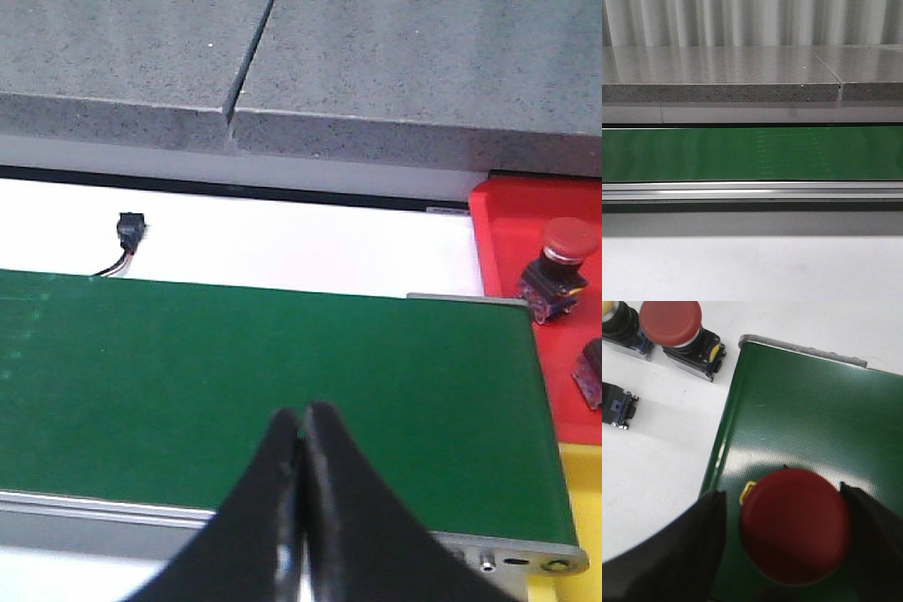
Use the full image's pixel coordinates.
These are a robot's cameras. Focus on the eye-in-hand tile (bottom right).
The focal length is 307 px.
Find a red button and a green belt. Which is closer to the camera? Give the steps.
Red button: pixel (794, 527), depth ≈ 10.5 cm
Green belt: pixel (862, 427), depth ≈ 18.5 cm
Comparison: 10.5 < 18.5
Closer to the camera: red button
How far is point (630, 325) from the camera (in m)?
0.230
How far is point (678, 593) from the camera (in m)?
0.078
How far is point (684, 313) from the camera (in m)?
0.190
